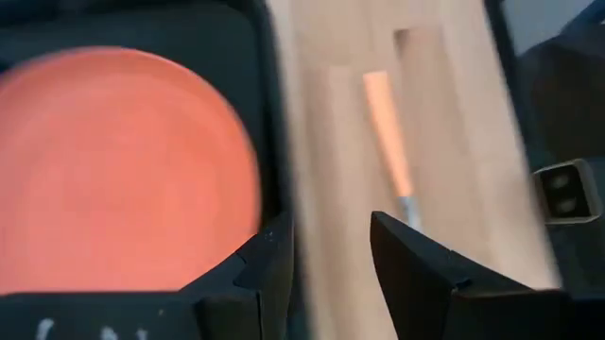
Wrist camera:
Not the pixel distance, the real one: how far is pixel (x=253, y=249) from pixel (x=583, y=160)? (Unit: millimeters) 260
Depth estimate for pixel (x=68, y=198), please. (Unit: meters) 0.254
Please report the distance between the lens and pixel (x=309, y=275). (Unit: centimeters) 24.7
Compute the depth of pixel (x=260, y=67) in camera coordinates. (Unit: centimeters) 28.3
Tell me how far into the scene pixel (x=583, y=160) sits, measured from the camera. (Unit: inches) 8.6
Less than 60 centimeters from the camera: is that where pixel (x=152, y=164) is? yes
